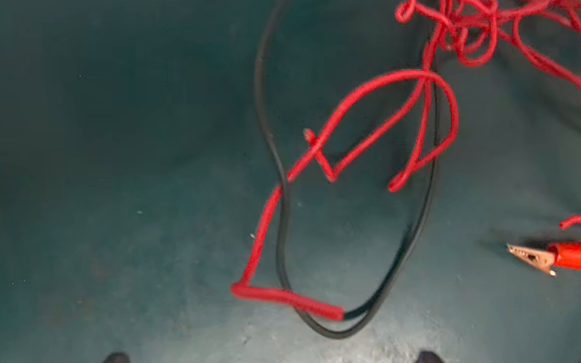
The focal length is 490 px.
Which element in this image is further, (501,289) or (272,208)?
(501,289)

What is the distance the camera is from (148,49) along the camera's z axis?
222mm

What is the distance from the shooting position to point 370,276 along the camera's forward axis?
0.245 metres

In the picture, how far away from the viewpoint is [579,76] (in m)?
0.273

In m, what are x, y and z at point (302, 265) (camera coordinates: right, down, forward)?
(0.005, 0.034, 0.238)

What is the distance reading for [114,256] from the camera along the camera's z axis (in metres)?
0.219

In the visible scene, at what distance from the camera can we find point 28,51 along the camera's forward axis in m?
0.210

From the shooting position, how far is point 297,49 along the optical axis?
238 millimetres

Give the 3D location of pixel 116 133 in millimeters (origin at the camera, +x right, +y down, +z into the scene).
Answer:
(-79, -21, 219)

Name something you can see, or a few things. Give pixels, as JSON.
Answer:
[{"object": "cables", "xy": [525, 9]}]

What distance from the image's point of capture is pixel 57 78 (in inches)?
8.38

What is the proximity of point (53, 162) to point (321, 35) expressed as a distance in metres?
0.136

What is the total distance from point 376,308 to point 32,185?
16.2 centimetres

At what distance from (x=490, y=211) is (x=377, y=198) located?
60 millimetres

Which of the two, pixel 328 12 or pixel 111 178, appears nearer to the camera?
pixel 111 178

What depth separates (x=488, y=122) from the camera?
0.855 feet

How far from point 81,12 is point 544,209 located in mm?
247
